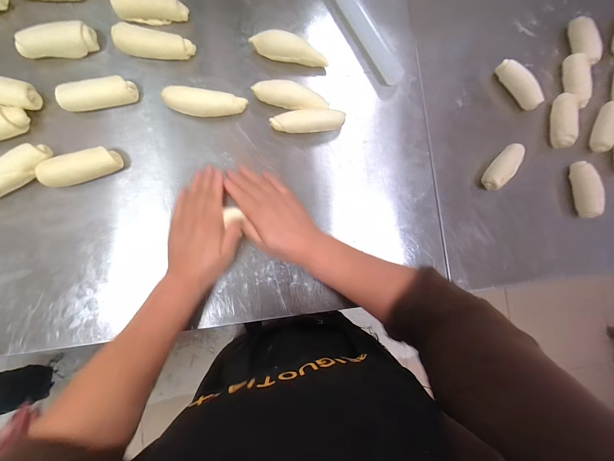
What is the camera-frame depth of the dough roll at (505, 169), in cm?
44.4
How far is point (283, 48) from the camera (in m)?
0.41
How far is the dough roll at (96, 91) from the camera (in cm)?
37.3
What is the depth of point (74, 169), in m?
0.34
